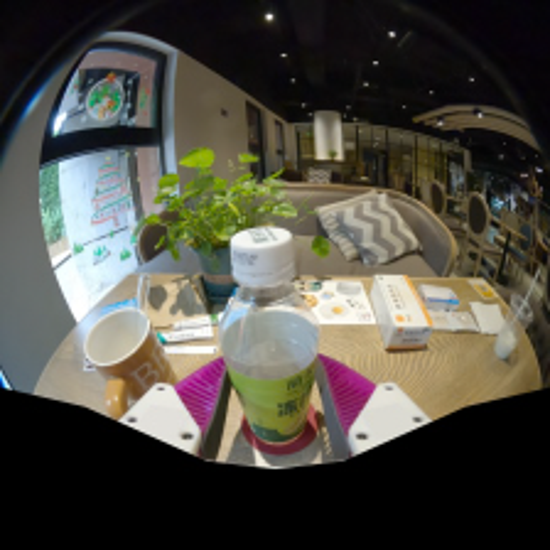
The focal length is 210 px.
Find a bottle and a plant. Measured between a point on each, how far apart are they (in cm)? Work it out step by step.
Bottle: at (268, 335), depth ≈ 9.6 cm
Plant: at (209, 209), depth ≈ 33.2 cm
Offset in the image plane ≈ 17.0 cm
Depth offset = 33.2 − 9.6 = 23.6 cm
Straight-line distance = √(offset in the image plane² + depth offset²) = √(17.0² + 23.6²) = 29.1 cm
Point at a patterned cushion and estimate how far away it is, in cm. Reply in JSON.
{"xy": [381, 236], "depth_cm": 103.9}
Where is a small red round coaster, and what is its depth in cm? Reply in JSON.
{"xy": [310, 433], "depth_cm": 19.0}
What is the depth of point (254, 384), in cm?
10.7
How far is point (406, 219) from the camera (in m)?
1.139
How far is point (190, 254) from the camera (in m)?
1.145
